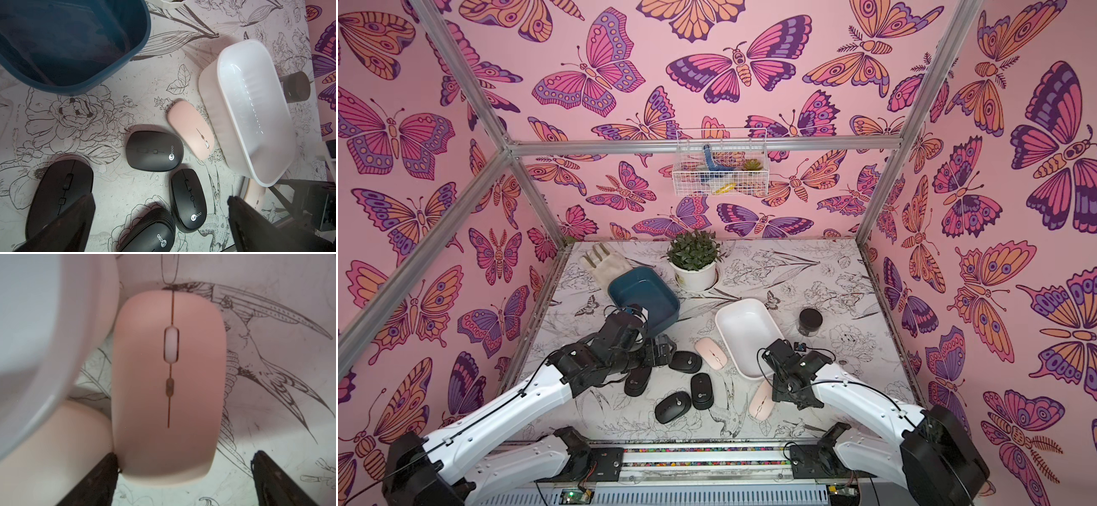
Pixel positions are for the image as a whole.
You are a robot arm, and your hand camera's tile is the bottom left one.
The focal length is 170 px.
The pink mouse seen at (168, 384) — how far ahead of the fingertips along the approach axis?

Approximately 10 millimeters.

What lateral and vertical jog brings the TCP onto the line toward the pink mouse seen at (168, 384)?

9 millimeters to the left, 42 millimeters up.

